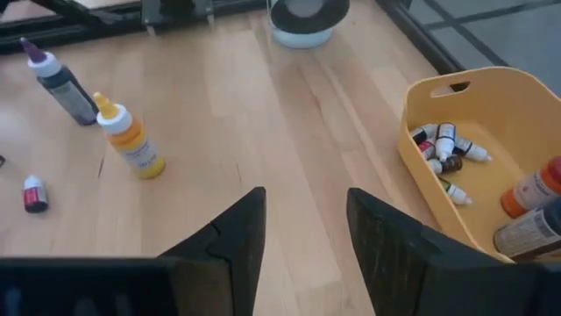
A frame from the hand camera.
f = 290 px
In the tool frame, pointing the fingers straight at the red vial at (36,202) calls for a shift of 28 cm to the left and 10 cm down.
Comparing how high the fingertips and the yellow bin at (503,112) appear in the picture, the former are lower.
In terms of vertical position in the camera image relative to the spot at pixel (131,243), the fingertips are further up.
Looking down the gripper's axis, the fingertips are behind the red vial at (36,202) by 18 cm.
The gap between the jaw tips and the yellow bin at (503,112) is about 33 cm.
